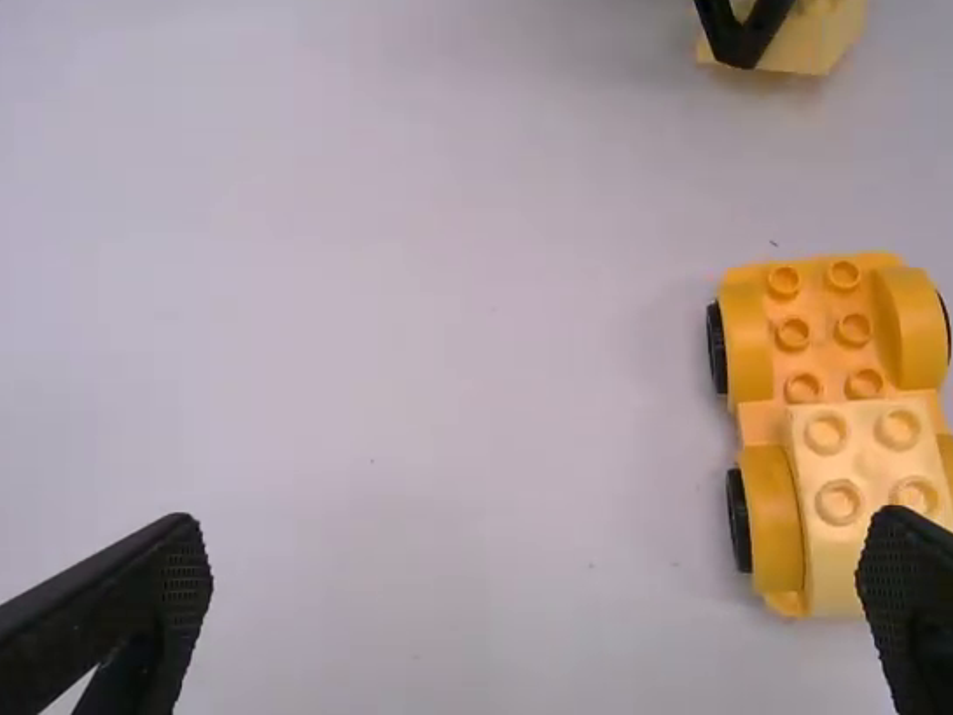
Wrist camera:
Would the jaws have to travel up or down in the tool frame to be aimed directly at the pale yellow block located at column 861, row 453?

Shift down.

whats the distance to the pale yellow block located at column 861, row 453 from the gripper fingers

Distance is 10.0 cm.

